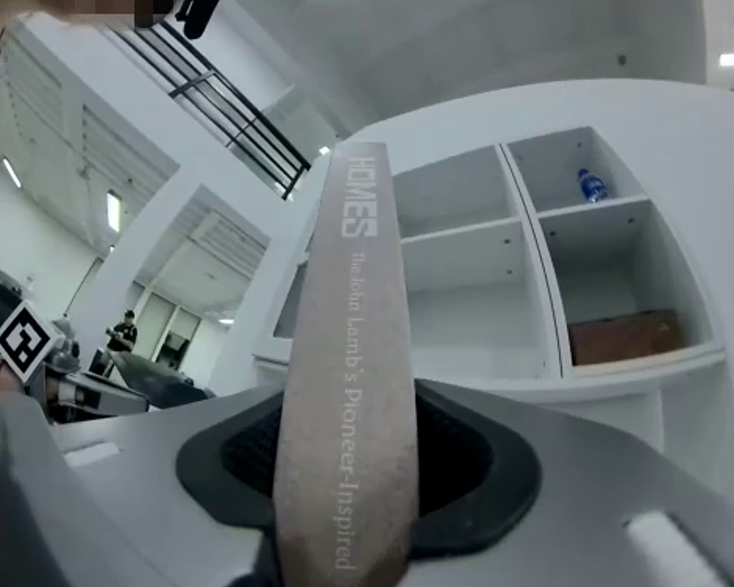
The distance between the lens and point 475,178 is 0.71m.
Seen from the camera, point 441,105 lies at a depth of 1.61m.
Between point 200,256 and point 441,105, the distance is 3.66m.
Point 433,333 has a depth from the camera of 0.70m.
Point 278,72 appears at a camera distance of 2.63m.
Along the optical axis, point 219,119 is offset behind point 355,356 by 1.80m.
From where the picture was taken, point 200,256 is about 3.07m away.
The actual distance between point 355,356 and point 475,178 is close to 0.84m.
